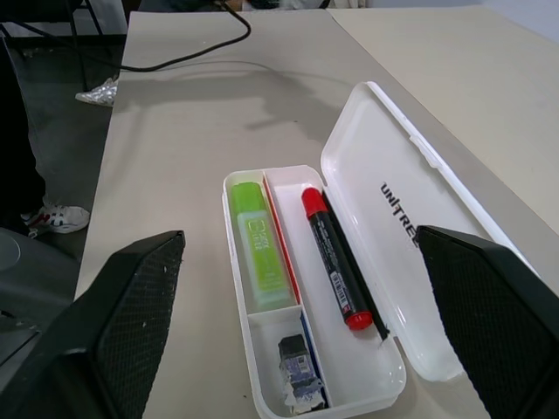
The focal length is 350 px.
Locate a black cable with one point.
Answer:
(196,54)

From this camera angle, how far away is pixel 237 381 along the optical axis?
187 mm

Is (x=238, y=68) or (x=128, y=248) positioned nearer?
(x=128, y=248)

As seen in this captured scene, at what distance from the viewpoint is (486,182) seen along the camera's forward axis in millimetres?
324

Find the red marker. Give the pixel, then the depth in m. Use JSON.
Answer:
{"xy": [335, 260], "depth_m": 0.229}

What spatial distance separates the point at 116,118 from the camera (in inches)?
14.66

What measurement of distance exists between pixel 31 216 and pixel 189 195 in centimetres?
108.5

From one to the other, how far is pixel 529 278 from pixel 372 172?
17.7 centimetres

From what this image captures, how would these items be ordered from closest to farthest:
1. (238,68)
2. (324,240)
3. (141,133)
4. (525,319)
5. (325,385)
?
(525,319) → (325,385) → (324,240) → (141,133) → (238,68)

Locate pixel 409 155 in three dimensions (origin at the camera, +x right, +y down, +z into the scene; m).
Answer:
(0.079, -0.032, 0.203)

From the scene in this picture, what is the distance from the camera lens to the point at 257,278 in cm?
22.9

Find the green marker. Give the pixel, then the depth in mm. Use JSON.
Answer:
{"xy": [258, 243], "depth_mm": 246}

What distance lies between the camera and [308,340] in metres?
0.20

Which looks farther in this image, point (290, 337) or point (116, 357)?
point (290, 337)

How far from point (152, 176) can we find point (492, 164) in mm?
331

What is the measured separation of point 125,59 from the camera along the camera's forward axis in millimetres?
463

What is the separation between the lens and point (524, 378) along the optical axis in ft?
0.20

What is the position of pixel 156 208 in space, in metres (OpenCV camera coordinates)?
(-0.097, -0.001, 0.284)

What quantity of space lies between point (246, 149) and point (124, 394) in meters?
0.30

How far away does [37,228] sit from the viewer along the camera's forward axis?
1.13 meters
